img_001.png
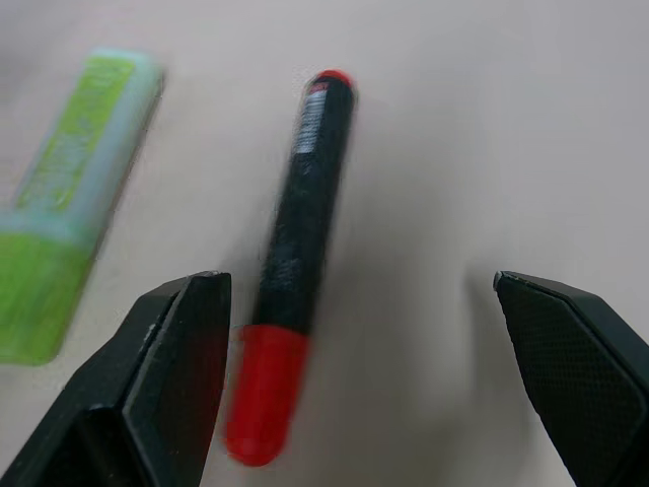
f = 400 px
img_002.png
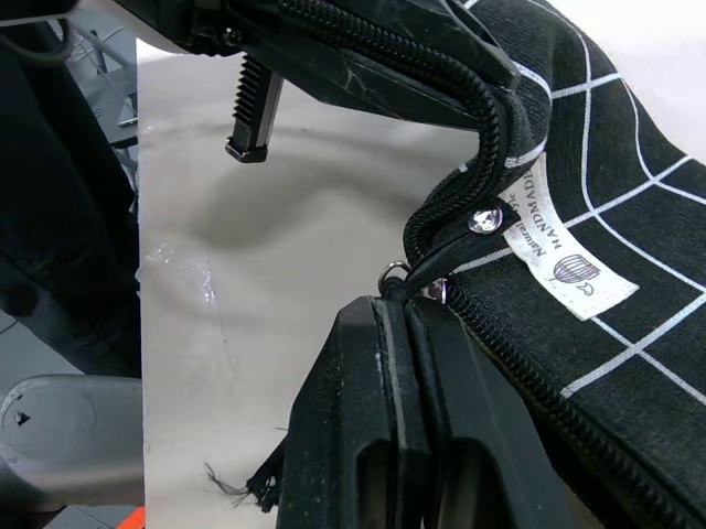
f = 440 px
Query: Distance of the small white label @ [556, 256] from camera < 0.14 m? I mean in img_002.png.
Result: yes
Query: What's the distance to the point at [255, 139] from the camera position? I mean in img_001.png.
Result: It's about 0.13 m away.
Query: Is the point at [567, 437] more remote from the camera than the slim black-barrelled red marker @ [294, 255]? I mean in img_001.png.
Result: no
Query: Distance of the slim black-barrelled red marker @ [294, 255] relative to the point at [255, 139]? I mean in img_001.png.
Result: I'd say 0.05 m.
